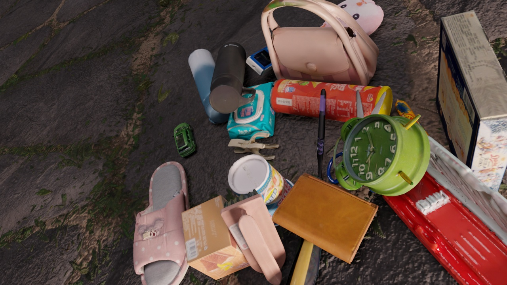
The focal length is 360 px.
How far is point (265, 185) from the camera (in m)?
0.556
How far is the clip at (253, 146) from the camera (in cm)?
70.0
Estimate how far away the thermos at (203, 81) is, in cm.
85.0
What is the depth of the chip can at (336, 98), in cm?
67.3
